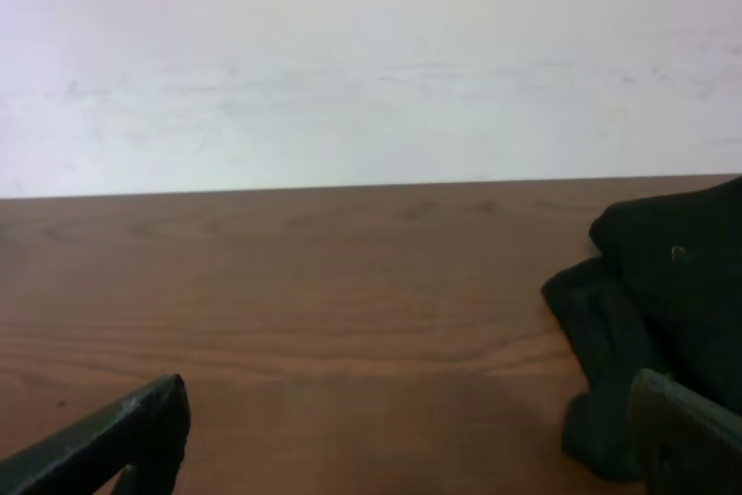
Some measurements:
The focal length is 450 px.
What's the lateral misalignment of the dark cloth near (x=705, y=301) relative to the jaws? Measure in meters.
Best guess: 0.194 m to the right.

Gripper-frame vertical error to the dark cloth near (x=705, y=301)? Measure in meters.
You'd move 0.081 m down.

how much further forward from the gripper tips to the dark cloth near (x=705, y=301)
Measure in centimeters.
Roughly 17.5 cm.

